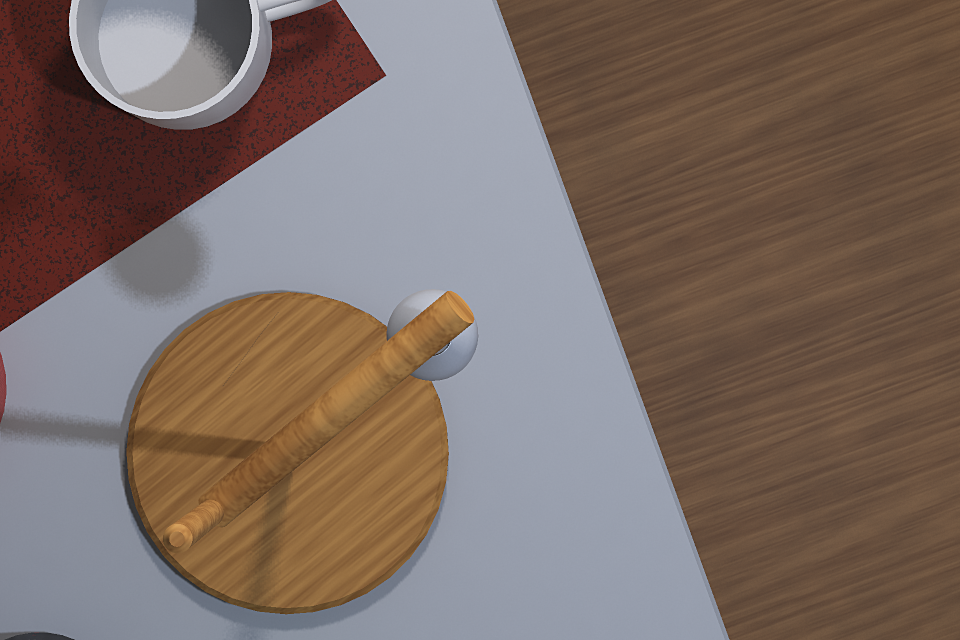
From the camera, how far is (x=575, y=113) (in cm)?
201.6

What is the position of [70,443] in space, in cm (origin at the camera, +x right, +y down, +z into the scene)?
(-18.2, 5.5, 139.7)

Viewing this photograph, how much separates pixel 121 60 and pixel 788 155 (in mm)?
719

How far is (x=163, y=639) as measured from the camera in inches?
55.03

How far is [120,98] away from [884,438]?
796 millimetres

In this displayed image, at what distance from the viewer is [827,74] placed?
79.38 inches

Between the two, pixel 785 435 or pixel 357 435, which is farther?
pixel 785 435

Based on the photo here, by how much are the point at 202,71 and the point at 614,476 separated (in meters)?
0.26

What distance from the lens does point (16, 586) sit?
139.8cm

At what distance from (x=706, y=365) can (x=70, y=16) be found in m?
0.79

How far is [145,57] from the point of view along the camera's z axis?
54.80 inches

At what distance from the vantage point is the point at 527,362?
139.7 centimetres

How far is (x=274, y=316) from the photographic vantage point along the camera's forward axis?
1383 millimetres

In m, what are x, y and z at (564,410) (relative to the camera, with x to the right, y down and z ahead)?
(0.038, 0.040, 1.397)

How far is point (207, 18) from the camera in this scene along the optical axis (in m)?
1.39

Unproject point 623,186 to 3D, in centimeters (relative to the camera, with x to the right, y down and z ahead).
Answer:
(9.2, -8.6, 201.7)

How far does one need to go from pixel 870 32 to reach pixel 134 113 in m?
0.81

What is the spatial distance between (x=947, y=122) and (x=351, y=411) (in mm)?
1110

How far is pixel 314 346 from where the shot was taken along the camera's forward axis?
1.38m

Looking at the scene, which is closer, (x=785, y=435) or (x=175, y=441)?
(x=175, y=441)
